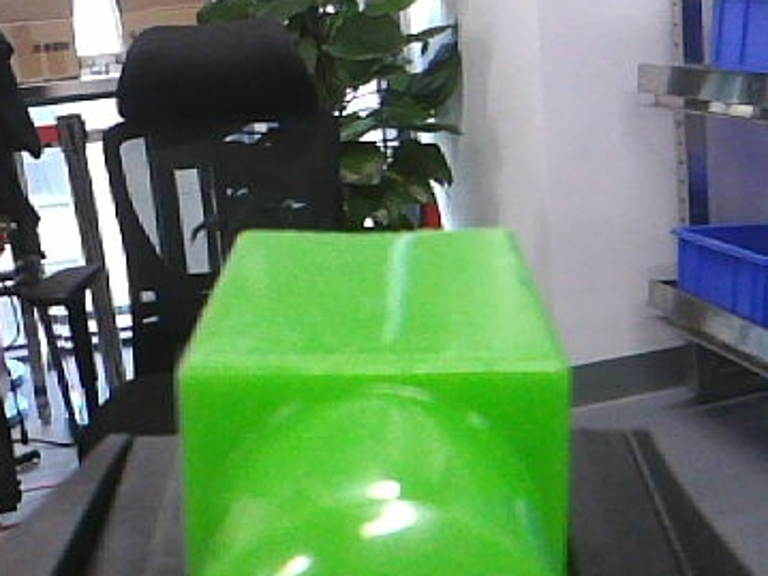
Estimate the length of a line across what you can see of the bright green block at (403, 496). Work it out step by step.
Real size ≈ 3.0 cm
Endpoints: (187, 496), (565, 496)
Size in pixels = 565 - 187 = 378 px
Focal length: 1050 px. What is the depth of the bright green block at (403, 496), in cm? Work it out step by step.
Depth = focal length · real size / size in pixels = 1050 · 3.0 / 378 = 8.3 cm
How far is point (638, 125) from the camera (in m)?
2.486
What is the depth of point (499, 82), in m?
2.651
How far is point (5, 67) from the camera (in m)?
1.850
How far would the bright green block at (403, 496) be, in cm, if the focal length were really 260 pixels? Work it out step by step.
Depth = focal length · real size / size in pixels = 260 · 3.0 / 378 = 2.1 cm
